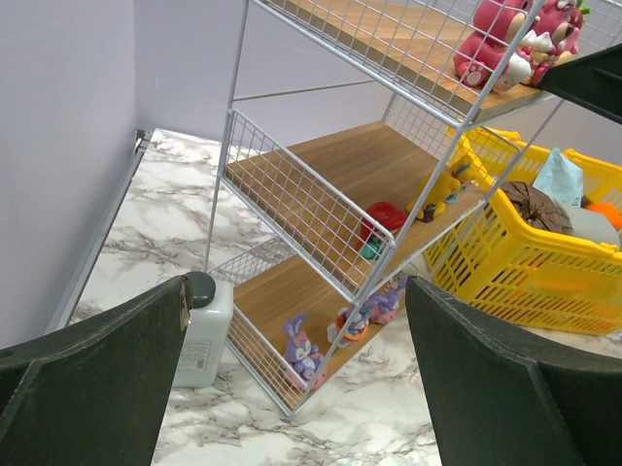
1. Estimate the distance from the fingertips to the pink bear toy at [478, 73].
17.9 centimeters
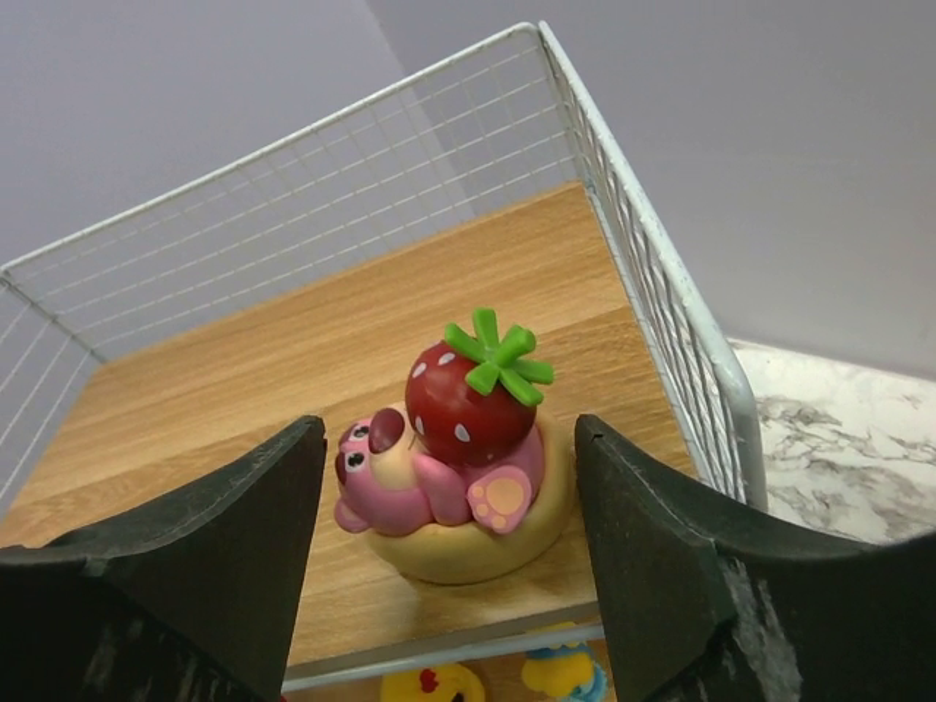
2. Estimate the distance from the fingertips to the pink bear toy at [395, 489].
2.1 centimeters
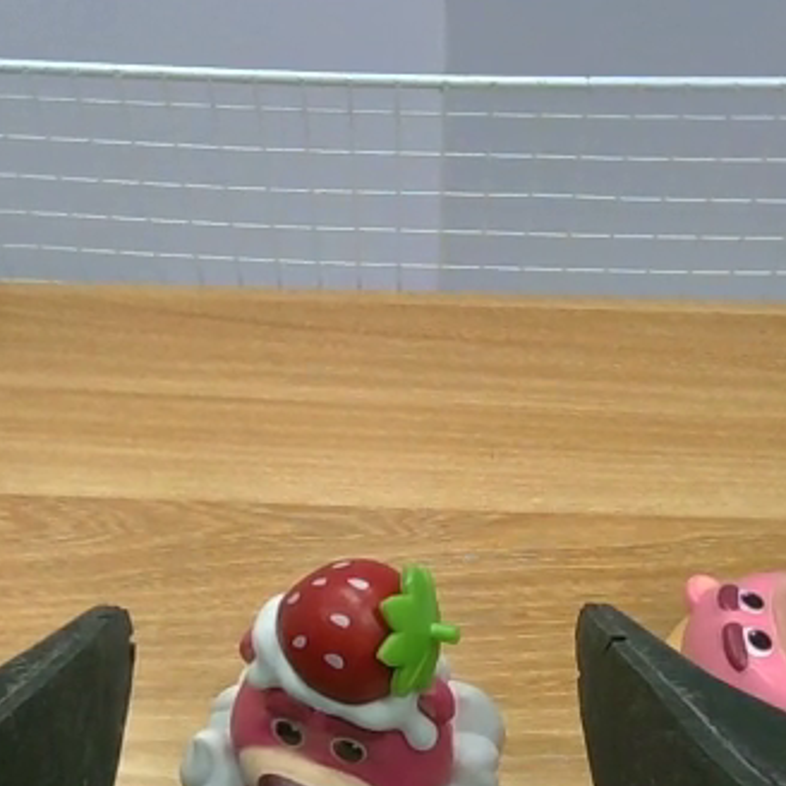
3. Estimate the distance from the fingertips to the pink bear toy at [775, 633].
7.8 centimeters
